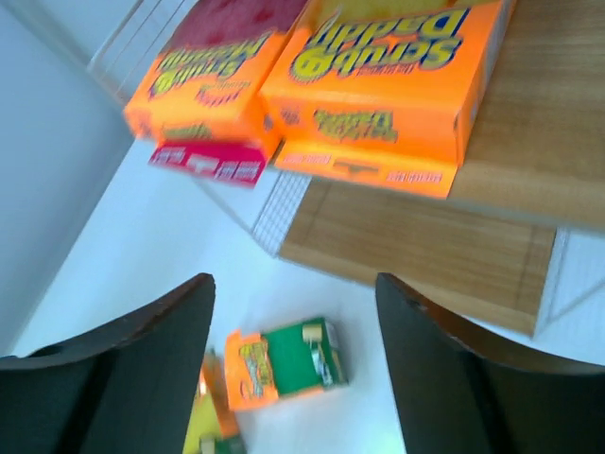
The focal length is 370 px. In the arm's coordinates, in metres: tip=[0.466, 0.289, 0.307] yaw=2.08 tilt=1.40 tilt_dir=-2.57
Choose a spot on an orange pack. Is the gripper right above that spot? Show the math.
Orange pack: at (388, 76)
Where the gripper would land: (384, 378)
Error right in the image ≈ 0.049 m
Error up in the image ≈ 0.088 m
Image right, in the arm's axes = (cos(yaw), sin(yaw)) = (cos(2.08), sin(2.08)) = (-0.487, 0.873)
Image up, in the arm's axes = (-sin(yaw), cos(yaw)) = (-0.873, -0.487)
Move = error right · image right + error up · image up = 0.049 · (-0.487, 0.873) + 0.088 · (-0.873, -0.487) = (-0.101, 0.000) m
Target = tip + move = (0.466, 0.289) + (-0.101, 0.000) = (0.365, 0.289) m
Length of the move = √((-0.101)² + 0.000²) = 0.101 m
Lined up (within 0.02 m)? 0.101 ≥ 0.02, so no
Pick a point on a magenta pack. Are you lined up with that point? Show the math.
Magenta pack: at (210, 164)
Where the gripper would land: (384, 378)
Error right in the image ≈ -0.069 m
Error up in the image ≈ 0.100 m
Image right, in the arm's axes = (cos(yaw), sin(yaw)) = (cos(2.08), sin(2.08)) = (-0.487, 0.873)
Image up, in the arm's axes = (-sin(yaw), cos(yaw)) = (-0.873, -0.487)
Move = error right · image right + error up · image up = -0.069 · (-0.487, 0.873) + 0.100 · (-0.873, -0.487) = (-0.054, -0.109) m
Target = tip + move = (0.466, 0.289) + (-0.054, -0.109) = (0.412, 0.180) m
Length of the move = √((-0.054)² + (-0.109)²) = 0.122 m
Lined up (within 0.02 m)? 0.122 ≥ 0.02, so no
